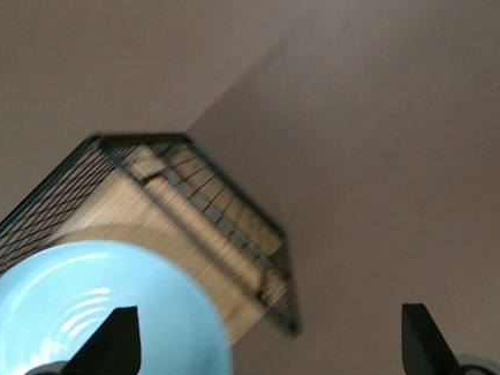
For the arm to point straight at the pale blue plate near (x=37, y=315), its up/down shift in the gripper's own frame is 6.2 cm down.
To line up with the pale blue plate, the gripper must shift left.
